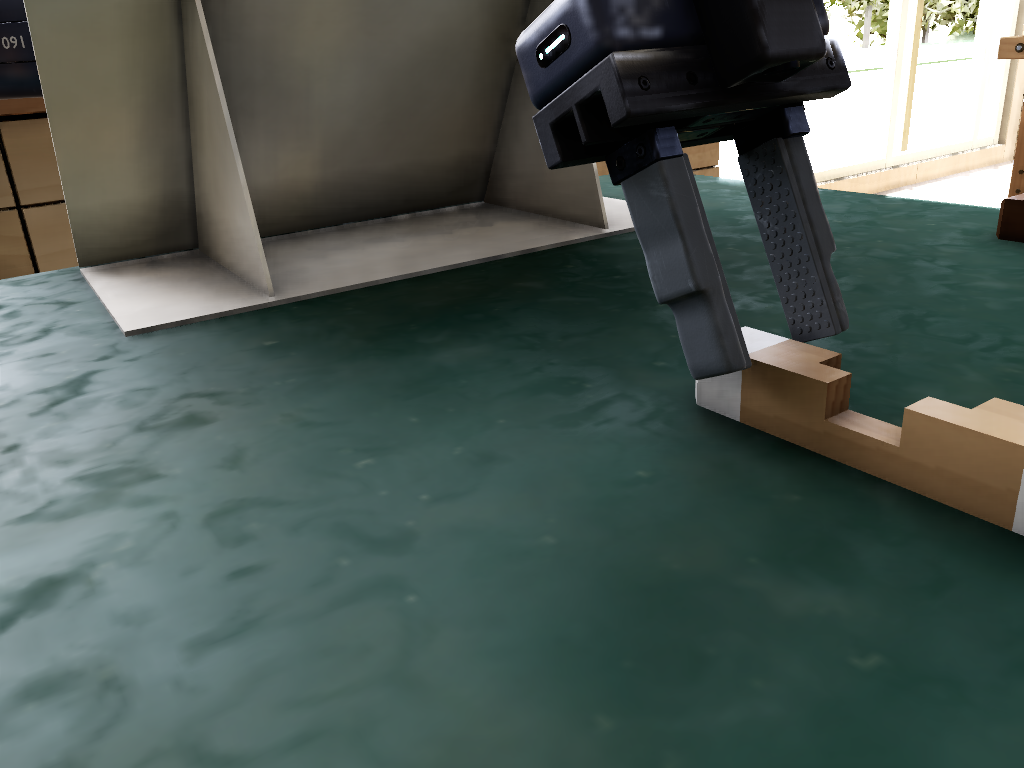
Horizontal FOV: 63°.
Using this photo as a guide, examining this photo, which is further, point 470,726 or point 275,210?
point 275,210

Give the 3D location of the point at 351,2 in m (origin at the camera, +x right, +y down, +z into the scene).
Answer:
(-0.107, -0.254, 0.553)

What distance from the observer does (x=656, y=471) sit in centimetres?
27.2

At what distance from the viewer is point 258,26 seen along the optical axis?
53.3cm

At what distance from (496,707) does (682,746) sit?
4.0 cm

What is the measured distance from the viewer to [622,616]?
0.205 m

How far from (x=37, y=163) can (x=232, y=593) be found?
1.839m

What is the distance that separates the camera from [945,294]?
1.406 ft

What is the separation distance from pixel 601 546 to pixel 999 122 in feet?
21.019

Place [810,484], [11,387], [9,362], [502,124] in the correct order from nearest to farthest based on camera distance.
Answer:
[810,484] < [11,387] < [9,362] < [502,124]

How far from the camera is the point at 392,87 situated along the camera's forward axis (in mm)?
618

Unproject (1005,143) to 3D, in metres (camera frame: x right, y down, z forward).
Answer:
(3.275, -1.596, 5.521)

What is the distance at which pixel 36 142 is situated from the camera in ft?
5.652

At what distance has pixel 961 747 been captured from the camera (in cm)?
16.2

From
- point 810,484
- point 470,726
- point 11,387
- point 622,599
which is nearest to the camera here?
point 470,726

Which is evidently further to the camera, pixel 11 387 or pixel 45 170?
pixel 45 170

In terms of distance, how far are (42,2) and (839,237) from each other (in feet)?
1.648

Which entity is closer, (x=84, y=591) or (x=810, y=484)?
(x=84, y=591)

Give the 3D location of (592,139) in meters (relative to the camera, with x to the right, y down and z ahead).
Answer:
(0.026, -0.079, 0.268)

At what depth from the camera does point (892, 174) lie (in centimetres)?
487.6

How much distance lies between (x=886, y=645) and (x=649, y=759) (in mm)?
65

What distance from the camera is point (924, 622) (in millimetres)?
196

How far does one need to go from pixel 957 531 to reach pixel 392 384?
22.0 cm
